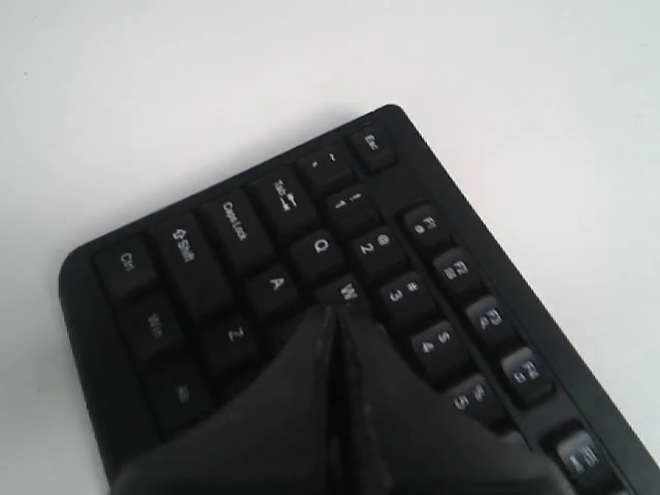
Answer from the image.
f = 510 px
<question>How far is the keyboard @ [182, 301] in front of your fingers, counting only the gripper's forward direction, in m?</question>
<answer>0.046 m</answer>
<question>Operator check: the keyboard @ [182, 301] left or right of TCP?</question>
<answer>left</answer>
